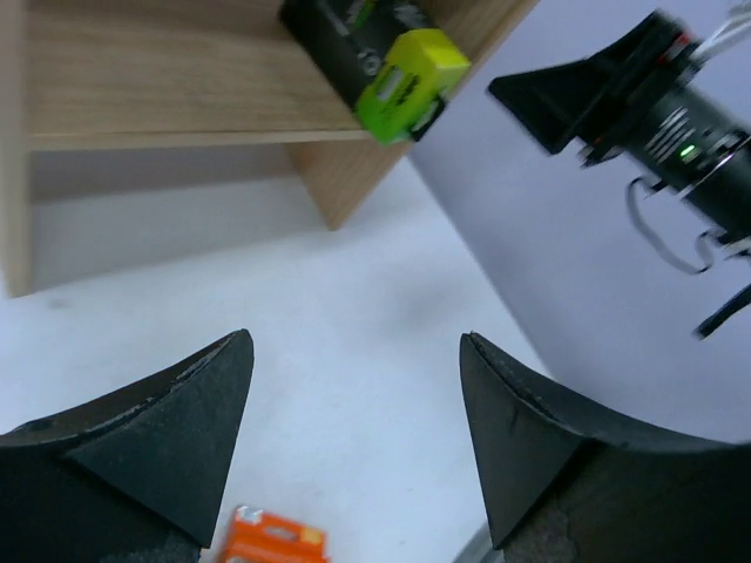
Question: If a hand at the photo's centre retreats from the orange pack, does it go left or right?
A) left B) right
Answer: B

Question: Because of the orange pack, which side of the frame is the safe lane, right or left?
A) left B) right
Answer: B

